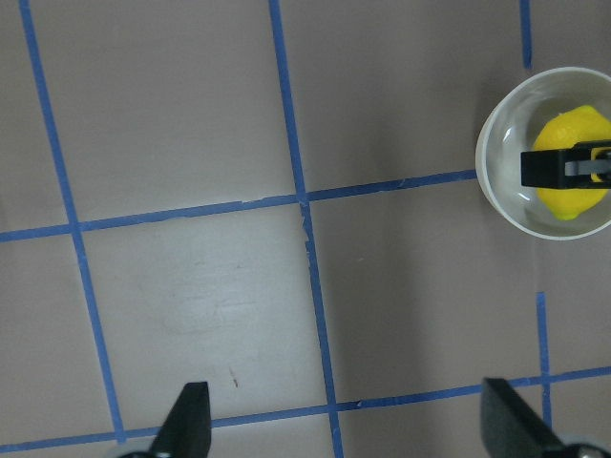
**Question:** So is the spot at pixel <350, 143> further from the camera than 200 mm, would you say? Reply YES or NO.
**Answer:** YES.

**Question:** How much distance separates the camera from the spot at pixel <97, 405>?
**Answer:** ~493 mm.

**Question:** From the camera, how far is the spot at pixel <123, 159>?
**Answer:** ~452 mm.

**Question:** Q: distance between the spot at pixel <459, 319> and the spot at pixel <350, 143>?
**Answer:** ~224 mm.

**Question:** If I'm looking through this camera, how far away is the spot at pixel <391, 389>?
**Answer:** ~494 mm.

